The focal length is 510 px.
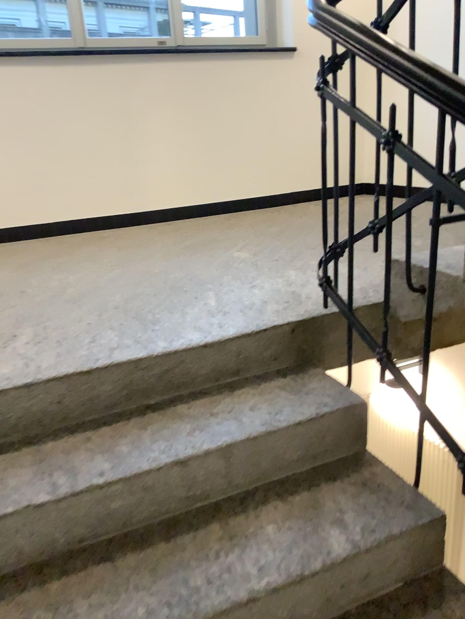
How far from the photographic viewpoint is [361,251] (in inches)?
87.2

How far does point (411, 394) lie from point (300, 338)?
44cm

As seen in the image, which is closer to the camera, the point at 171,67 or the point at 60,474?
the point at 60,474

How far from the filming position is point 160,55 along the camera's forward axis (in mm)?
3342

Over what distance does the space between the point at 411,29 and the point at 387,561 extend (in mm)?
3424

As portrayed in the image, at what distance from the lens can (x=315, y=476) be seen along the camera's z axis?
138 centimetres

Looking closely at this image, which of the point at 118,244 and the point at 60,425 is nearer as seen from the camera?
the point at 60,425

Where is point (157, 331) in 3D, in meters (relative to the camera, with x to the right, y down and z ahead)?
(-0.23, 0.09, 1.61)

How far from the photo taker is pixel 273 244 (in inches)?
106

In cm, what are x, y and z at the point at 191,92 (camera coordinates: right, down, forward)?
(-27, -144, 350)

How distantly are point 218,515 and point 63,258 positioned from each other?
72.4 inches

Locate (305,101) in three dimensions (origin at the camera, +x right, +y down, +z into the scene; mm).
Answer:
(547, -1495, 3816)

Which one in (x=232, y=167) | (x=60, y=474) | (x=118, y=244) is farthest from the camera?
(x=232, y=167)

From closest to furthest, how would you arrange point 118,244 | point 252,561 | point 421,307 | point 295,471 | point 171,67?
point 252,561 < point 295,471 < point 421,307 < point 118,244 < point 171,67

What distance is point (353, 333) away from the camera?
5.51 feet

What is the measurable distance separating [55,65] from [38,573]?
2.93 m

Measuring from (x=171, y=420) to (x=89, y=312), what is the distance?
0.64 m

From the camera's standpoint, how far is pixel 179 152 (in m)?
3.58

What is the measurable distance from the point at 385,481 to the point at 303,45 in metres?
3.39

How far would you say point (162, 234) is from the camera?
319 cm

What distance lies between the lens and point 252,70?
3.63m

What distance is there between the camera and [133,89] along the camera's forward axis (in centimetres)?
334

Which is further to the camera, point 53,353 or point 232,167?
point 232,167
